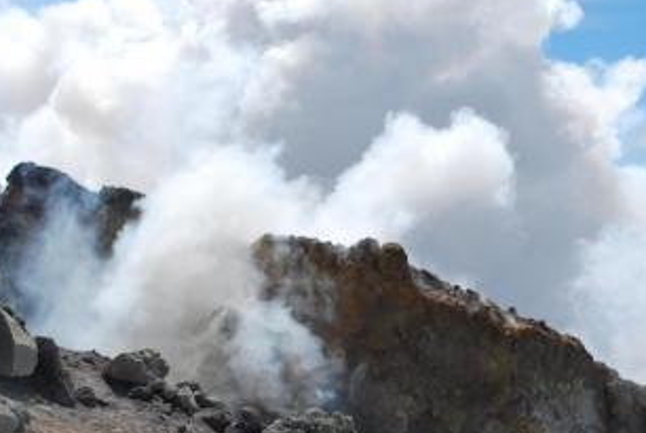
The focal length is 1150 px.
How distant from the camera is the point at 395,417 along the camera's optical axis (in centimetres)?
2739

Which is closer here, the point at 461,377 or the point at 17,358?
the point at 17,358

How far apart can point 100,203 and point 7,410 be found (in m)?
22.6

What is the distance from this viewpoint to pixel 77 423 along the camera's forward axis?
1243cm

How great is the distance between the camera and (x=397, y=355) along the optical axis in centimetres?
2791

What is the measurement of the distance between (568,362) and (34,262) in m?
14.0

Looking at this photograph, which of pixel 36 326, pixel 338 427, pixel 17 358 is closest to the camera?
pixel 17 358

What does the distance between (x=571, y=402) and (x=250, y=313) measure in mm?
8917

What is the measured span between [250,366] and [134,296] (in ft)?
13.8

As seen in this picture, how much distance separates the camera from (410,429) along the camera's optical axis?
2755cm

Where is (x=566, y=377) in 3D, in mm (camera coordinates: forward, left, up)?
(29687, -6369, -4186)

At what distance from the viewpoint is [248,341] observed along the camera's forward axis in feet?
86.6

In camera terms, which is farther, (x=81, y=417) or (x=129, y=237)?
(x=129, y=237)

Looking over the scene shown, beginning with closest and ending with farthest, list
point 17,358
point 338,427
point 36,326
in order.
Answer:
point 17,358 → point 338,427 → point 36,326

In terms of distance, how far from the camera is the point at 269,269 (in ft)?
93.1

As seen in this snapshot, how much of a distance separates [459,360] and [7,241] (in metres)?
11.8

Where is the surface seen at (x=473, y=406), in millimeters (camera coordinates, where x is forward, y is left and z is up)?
(28386, -3772, -4743)

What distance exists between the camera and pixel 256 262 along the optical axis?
28.7 metres

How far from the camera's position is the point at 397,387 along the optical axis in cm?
2764

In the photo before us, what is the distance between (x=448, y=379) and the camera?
92.9 ft

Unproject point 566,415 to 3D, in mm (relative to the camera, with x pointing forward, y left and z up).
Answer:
(29432, -6328, -5144)

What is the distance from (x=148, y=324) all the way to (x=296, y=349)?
3.80 meters
